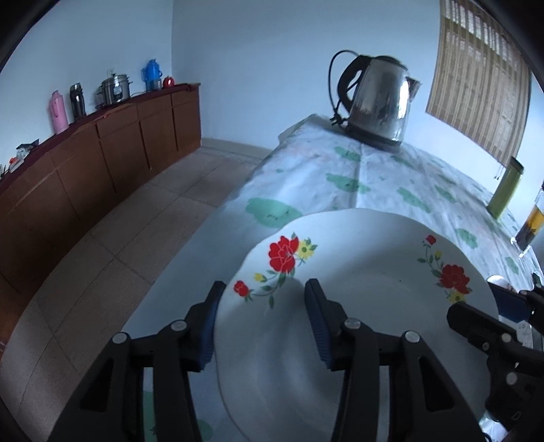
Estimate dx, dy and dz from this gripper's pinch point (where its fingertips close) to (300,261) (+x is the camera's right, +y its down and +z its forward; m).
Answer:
(0.023, -0.015, 0.004)

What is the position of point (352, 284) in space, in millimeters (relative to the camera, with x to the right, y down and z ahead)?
(61, 36, 134)

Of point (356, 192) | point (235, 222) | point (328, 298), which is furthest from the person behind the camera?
point (356, 192)

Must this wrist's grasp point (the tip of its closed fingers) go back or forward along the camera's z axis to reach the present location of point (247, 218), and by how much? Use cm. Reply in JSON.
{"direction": "forward", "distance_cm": 7.3}

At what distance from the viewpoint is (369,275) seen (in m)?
0.136

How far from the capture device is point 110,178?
1.256m

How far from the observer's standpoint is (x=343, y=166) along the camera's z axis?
314 millimetres

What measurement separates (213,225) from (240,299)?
10.7 centimetres

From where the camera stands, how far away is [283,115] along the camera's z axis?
166.4 cm

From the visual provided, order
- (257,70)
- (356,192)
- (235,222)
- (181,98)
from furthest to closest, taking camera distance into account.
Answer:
(181,98)
(257,70)
(356,192)
(235,222)

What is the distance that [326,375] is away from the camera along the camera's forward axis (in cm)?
9.3

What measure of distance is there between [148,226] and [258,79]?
5.062 ft

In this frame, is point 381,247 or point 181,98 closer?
point 381,247

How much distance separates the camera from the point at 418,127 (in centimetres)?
120.9

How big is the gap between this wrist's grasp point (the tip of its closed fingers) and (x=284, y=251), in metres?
0.025

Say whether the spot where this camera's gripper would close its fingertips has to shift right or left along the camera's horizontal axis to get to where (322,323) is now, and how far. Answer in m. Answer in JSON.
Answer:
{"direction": "right", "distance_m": 0.024}

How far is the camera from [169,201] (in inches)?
57.79

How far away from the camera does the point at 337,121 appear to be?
0.488 meters

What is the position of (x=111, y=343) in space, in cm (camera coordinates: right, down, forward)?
(-5.9, 4.3, 5.4)

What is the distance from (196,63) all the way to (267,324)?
2409mm

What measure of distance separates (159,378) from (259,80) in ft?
6.661

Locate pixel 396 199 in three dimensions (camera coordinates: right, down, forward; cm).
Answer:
(19.4, -4.9, 26.1)

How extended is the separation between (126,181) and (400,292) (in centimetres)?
187.0

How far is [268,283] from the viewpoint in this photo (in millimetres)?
118

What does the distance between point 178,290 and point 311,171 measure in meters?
0.236

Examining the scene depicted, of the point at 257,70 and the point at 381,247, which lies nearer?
the point at 381,247
